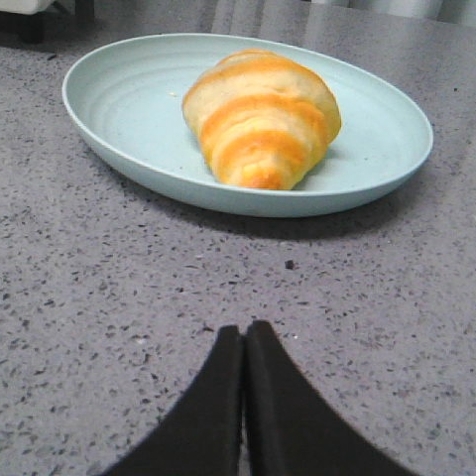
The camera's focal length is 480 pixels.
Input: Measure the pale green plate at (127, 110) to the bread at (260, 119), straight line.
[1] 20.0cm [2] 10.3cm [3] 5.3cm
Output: 2
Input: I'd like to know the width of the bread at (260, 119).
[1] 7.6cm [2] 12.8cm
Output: 1
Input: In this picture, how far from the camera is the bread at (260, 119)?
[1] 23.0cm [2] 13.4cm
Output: 1
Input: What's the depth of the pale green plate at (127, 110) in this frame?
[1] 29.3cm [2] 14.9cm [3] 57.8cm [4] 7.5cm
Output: 1
